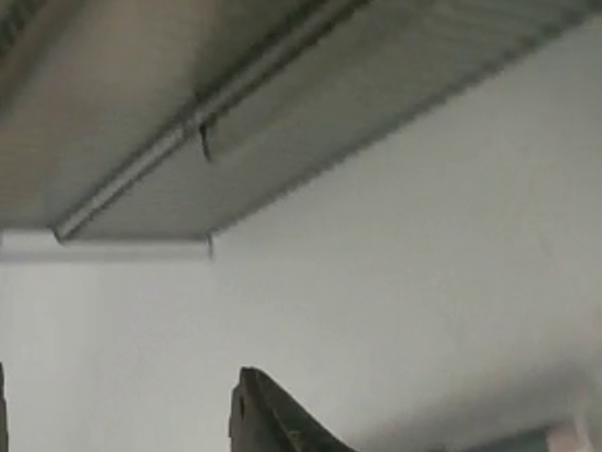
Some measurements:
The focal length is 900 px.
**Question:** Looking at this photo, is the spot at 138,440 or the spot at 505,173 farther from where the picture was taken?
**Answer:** spot at 138,440

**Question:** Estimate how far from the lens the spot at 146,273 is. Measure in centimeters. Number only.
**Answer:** 33.0

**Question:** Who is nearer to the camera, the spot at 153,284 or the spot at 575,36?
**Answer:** spot at 575,36

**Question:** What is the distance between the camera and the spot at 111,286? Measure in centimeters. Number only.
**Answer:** 35.3

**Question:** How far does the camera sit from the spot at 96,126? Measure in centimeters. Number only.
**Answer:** 19.1

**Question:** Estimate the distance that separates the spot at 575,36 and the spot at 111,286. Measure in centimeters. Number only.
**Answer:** 21.6

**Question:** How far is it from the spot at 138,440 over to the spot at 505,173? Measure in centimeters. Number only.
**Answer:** 18.9

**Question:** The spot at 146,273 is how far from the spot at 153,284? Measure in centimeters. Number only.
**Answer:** 0.6

